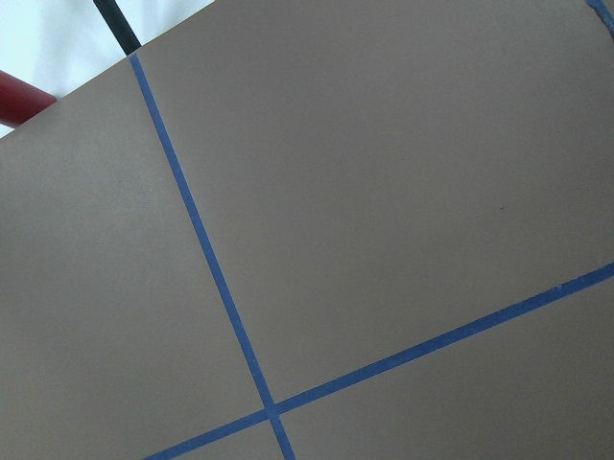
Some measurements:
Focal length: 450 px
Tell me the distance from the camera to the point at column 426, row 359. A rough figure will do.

Around 38 cm

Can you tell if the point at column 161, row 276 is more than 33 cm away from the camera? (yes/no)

Yes

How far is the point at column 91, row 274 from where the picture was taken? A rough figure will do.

Around 47 cm

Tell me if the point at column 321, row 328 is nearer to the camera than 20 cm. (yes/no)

No

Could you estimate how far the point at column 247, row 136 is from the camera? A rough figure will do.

Around 44 cm

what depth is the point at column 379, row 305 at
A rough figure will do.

Around 39 cm

